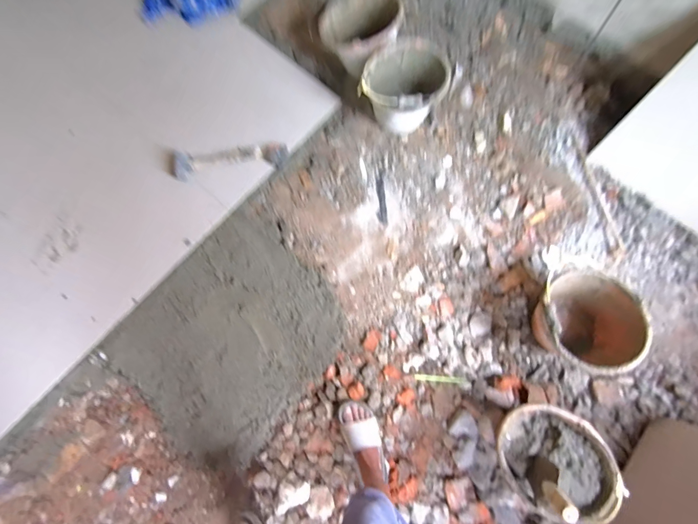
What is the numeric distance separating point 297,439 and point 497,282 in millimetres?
840

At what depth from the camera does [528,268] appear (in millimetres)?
1186

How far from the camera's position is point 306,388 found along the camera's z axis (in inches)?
44.10

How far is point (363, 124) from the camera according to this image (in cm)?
130.9

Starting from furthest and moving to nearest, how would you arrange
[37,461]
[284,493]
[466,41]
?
[466,41] → [37,461] → [284,493]

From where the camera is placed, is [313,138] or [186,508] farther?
[313,138]

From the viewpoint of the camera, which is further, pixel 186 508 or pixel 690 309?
pixel 690 309

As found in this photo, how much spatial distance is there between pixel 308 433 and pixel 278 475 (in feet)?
0.48

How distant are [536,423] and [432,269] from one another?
539 mm

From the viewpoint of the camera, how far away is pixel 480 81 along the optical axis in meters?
1.33

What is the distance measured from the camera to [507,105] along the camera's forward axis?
1.31 metres

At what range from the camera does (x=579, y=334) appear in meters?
1.12

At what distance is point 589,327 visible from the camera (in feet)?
3.61

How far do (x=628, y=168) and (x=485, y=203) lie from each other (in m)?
0.52

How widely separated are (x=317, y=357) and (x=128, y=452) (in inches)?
26.21

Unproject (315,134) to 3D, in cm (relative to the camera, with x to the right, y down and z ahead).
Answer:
(-12.7, -48.8, 130.5)

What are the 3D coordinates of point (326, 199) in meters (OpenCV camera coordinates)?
(-0.084, -0.230, 1.259)

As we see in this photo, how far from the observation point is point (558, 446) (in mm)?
905

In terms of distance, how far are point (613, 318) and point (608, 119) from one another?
774 mm

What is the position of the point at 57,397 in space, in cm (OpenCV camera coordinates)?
(-96.4, 44.8, 112.7)

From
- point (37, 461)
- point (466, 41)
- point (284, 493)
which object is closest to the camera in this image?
point (284, 493)

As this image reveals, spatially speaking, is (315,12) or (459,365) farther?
(315,12)

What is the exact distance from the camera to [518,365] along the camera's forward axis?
1.14 metres
